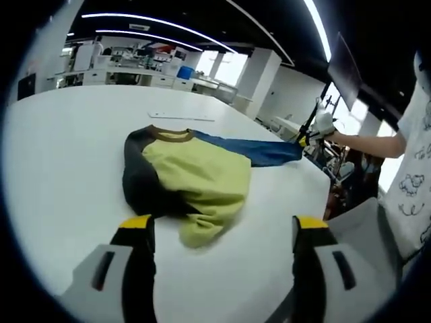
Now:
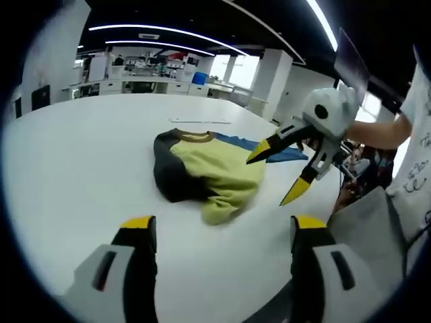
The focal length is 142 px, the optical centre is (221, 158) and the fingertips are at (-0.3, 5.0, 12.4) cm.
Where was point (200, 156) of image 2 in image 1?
[176, 163]
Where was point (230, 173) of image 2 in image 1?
[212, 185]
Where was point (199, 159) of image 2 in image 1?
[175, 167]
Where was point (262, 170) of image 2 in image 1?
[248, 177]
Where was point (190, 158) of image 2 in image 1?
[164, 166]
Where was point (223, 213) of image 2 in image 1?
[206, 235]
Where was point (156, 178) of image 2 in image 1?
[125, 191]
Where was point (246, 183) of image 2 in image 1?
[230, 196]
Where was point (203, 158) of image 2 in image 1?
[180, 165]
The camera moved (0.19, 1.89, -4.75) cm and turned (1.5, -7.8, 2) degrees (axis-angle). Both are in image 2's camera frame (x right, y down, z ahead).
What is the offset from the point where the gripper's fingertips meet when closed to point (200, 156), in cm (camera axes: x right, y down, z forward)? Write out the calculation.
In image 1: (176, 163)
Lens distortion: small
With the camera's turn undone = (176, 163) rotated by (-1.5, 7.8, -2) degrees = (197, 168)
Parallax in y = 168 - 156 = 12 px
Pixels from centre = 168 - 158 = 10 px
Depth = (focal length · move down - pixels from centre · move ahead) / parallax = (142 · 1.89 - 10 · (-4.75)) / 12 = (268.38 - (-47.5)) / 12 = 315.88 / 12 = 26.3 cm
Right of the camera = (x - centre x) · depth / focal length = (200 - 221) · 26.3 / 142 = -3.9 cm
Down from the camera = (y - centre y) · depth / focal length = (156 - 158) · 26.3 / 142 = -0.4 cm
Offset = (right, down, depth) - fingertips = (-3.9, -0.4, 26.3) - (-0.3, 5.0, 12.4) = (-3.6, -5.4, 13.9) cm
Would closing now pinch that exact spot? no
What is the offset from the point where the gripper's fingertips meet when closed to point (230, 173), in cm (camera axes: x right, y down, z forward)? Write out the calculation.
In image 1: (212, 185)
Lens distortion: small
With the camera's turn undone = (212, 185) rotated by (-1.5, 7.8, -2) degrees = (232, 189)
Parallax in y = 189 - 173 = 16 px
Pixels from centre = 189 - 158 = 31 px
Depth = (focal length · move down - pixels from centre · move ahead) / parallax = (142 · 1.89 - 31 · (-4.75)) / 16 = (268.38 - (-147.25)) / 16 = 415.63 / 16 = 26.0 cm
Right of the camera = (x - centre x) · depth / focal length = (230 - 221) · 26.0 / 142 = 1.6 cm
Down from the camera = (y - centre y) · depth / focal length = (173 - 158) · 26.0 / 142 = 2.7 cm
Offset = (right, down, depth) - fingertips = (1.6, 2.7, 26.0) - (-0.3, 5.0, 12.4) = (1.9, -2.3, 13.6) cm
Would closing now pinch that exact spot? no
